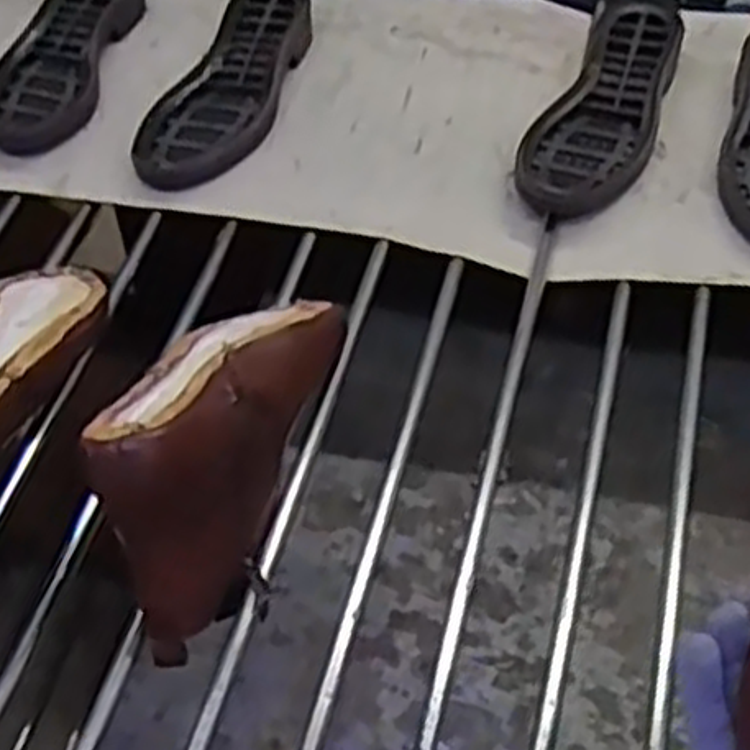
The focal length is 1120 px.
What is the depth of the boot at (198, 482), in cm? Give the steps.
Edges: (300, 299), (159, 665)
True size ≈ 23.0 cm
Apparent size = sqrt((300 - 159)^2 + (665 - 299)^2) = 392 px
Distance = focal length * true size / apparent size = 1120 * 23.0 / 392 = 65.7 cm
